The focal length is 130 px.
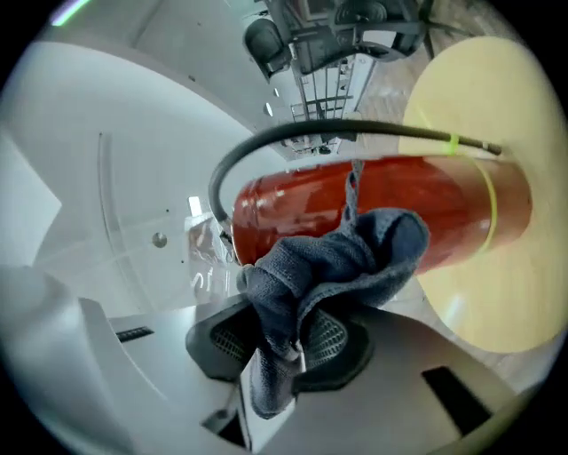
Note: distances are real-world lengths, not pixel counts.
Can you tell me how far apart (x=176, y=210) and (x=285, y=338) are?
10.383 ft

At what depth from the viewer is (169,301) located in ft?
6.129

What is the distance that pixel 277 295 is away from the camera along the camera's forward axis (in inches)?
3.07

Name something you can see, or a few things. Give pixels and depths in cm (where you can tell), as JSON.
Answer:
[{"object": "cloth", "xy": [351, 259], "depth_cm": 8.3}, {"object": "glossy red cylinder", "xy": [390, 202]}, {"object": "black hose", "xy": [311, 127]}]

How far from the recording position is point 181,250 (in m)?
2.362

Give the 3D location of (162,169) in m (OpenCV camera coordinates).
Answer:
(-2.346, -1.103, 1.993)

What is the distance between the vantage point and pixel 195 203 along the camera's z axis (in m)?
1.916

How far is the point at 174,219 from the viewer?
7.457 feet

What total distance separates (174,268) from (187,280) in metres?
0.406

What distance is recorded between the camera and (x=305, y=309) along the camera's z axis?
0.079 metres

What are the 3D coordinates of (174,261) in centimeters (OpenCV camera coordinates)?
(-211.8, 71.5, 216.3)

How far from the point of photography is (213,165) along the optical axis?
336.0 cm

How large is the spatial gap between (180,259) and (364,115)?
439.6cm

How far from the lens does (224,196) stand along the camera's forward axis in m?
3.806
